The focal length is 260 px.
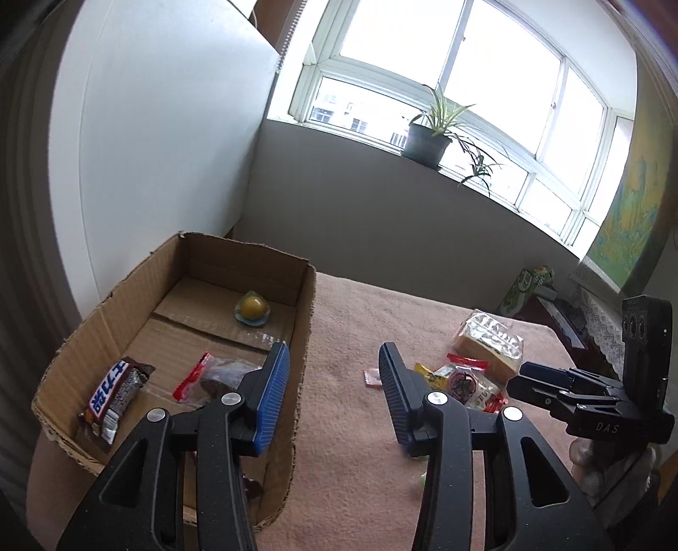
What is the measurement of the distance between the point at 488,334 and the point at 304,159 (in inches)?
25.44

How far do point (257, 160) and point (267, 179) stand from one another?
68 millimetres

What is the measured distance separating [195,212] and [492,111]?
176.7 centimetres

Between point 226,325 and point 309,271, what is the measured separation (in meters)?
0.105

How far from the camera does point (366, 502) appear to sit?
0.474ft

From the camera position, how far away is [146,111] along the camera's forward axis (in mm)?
180

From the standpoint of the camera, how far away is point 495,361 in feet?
0.983

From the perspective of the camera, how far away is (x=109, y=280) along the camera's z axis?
210 millimetres

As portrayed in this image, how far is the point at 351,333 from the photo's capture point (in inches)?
11.93

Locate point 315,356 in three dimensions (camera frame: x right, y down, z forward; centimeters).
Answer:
(-1.9, 7.7, 26.1)

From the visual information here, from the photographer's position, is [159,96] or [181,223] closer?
[159,96]

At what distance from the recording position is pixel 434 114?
0.668 m

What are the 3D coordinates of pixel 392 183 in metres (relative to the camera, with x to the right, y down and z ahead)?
(0.176, -0.296, 0.737)

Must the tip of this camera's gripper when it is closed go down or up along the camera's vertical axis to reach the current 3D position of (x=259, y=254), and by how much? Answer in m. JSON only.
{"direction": "up", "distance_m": 0.065}

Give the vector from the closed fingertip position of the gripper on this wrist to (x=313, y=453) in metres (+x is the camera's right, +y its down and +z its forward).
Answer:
(-0.016, 0.100, 0.041)

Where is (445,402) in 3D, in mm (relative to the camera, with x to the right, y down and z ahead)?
(37, 39, 73)

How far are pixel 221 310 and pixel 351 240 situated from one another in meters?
0.623

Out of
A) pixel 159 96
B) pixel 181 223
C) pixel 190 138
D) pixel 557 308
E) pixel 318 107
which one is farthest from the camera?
pixel 318 107

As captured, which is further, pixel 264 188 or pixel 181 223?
pixel 264 188

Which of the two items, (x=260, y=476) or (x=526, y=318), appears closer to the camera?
(x=260, y=476)

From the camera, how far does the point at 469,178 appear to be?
1.883 feet

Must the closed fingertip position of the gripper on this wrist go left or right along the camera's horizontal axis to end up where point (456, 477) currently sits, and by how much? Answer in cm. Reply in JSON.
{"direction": "right", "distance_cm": 3.0}

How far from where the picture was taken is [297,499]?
136mm

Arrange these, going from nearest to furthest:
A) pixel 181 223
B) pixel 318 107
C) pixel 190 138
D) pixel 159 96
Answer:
pixel 159 96 → pixel 190 138 → pixel 181 223 → pixel 318 107

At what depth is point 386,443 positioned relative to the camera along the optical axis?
0.195 m

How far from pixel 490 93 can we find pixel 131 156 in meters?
1.848

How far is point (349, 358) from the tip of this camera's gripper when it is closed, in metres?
0.149
